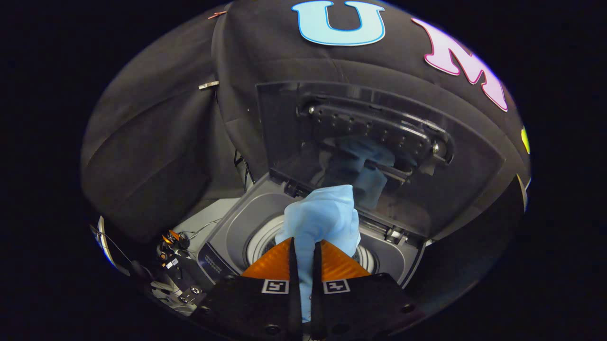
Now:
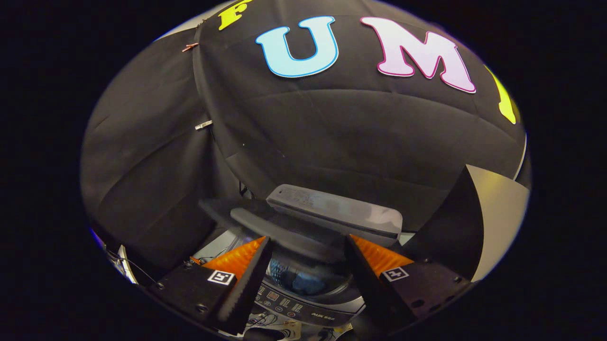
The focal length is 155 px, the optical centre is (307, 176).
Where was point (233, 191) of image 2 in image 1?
[226, 159]
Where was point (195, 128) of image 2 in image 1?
[199, 87]
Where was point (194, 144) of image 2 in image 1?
[193, 104]
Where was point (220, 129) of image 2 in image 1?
[225, 90]
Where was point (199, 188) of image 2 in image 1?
[190, 153]
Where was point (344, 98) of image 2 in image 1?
[380, 76]
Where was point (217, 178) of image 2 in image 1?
[211, 144]
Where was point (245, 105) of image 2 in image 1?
[262, 66]
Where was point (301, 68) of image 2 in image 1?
[339, 37]
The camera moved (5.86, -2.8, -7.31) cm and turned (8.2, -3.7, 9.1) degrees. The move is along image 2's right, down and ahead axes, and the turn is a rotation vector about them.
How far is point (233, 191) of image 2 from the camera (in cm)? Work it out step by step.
Same point in image 1: (226, 159)
Lens distortion: too large to triangulate
Depth ≈ 108.2 cm
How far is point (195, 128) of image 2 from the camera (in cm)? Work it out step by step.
Same point in image 1: (199, 87)
Lens distortion: too large to triangulate
Depth ≈ 68.3 cm
